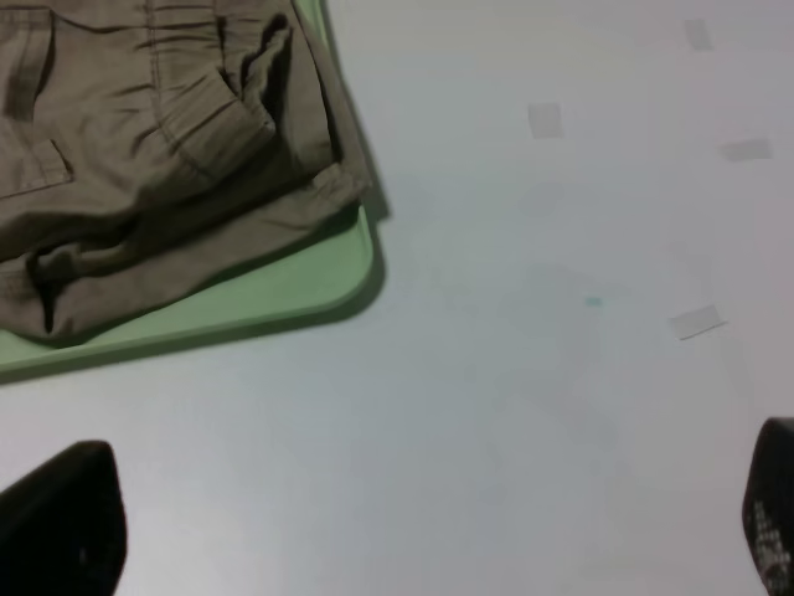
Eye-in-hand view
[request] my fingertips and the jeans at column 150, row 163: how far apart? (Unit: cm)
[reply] Roughly 32.3 cm.
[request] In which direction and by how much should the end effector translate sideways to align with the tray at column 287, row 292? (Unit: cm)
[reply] Best guess: 6.5 cm left.
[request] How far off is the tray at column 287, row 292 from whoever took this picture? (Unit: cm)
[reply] I'd estimate 41.1 cm.
